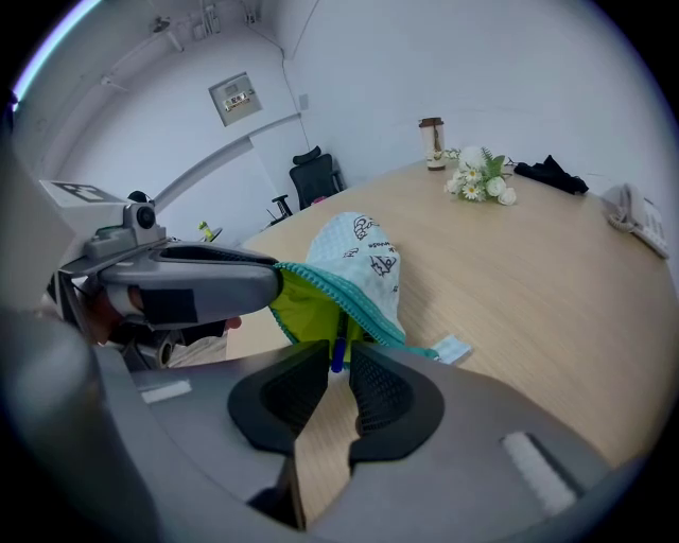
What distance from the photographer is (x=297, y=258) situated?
0.329m

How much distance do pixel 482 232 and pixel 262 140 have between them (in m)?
2.390

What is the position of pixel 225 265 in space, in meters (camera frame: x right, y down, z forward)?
(-0.061, 0.001, 0.076)

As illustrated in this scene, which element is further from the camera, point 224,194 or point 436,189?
point 224,194

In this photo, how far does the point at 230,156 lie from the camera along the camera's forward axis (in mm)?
1573

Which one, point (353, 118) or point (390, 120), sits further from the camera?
point (353, 118)

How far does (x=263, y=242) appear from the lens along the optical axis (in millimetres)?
476

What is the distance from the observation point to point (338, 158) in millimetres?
1620

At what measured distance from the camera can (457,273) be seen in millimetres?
177

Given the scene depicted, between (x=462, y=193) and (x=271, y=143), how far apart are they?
7.441 feet

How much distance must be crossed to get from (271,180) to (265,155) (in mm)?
343

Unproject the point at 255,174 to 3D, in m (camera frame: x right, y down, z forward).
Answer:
(-1.106, -1.196, 1.820)

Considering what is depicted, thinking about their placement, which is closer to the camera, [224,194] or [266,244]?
[266,244]

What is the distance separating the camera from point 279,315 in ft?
0.326

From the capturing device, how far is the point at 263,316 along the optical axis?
0.230 metres

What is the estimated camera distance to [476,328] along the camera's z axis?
12.3 cm

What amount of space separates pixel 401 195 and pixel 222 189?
7.579ft

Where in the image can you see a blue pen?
(340, 350)
